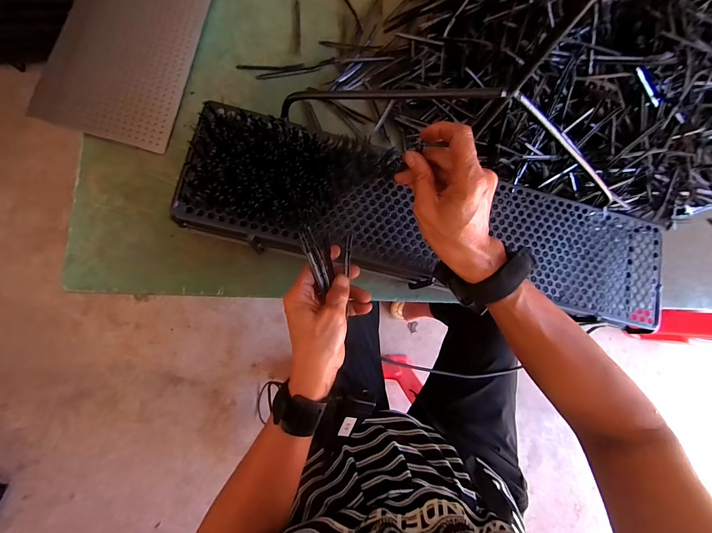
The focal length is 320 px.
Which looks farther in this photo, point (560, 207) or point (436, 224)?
point (560, 207)

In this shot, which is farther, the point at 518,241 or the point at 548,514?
the point at 548,514

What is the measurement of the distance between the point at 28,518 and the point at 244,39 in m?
1.250

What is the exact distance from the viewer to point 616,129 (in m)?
0.451

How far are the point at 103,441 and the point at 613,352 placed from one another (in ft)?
5.094

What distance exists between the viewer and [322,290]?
0.339 metres

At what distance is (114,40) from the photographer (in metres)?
0.426

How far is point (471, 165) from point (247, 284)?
318 mm

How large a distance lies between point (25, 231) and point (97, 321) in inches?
12.97

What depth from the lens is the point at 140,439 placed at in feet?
2.911

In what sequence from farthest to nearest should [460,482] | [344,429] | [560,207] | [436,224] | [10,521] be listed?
[10,521] > [560,207] > [460,482] > [344,429] > [436,224]

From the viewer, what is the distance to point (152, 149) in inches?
17.15

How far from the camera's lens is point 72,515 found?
0.849 meters

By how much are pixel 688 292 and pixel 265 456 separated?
2.164 feet

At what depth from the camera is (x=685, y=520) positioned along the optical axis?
0.685ft

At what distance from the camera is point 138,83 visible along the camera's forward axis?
16.98 inches

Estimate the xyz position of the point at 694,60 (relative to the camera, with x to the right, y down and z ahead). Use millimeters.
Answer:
(446, -272, 426)

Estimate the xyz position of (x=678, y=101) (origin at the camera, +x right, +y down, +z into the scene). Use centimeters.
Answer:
(43.0, -22.1, 43.0)

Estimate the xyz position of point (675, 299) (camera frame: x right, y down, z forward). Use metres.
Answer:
(0.507, 0.052, 0.511)

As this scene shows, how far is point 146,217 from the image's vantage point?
0.423 metres

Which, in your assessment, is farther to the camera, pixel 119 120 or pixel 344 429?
pixel 119 120

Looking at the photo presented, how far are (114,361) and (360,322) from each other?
31.03 inches

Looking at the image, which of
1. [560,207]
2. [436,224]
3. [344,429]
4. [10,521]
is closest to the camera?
[436,224]
